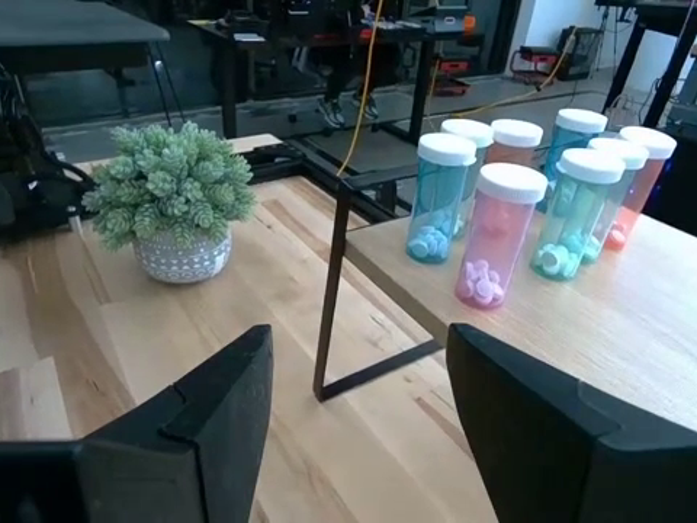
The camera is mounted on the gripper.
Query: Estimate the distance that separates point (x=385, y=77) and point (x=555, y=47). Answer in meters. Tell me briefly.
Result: Looks like 2.91 m.
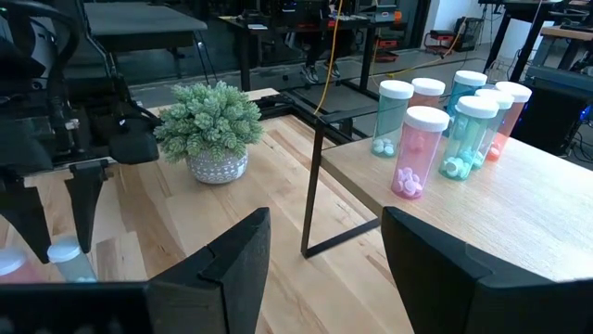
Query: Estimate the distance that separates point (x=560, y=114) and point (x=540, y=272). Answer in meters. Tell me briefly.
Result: Looks like 2.67 m.
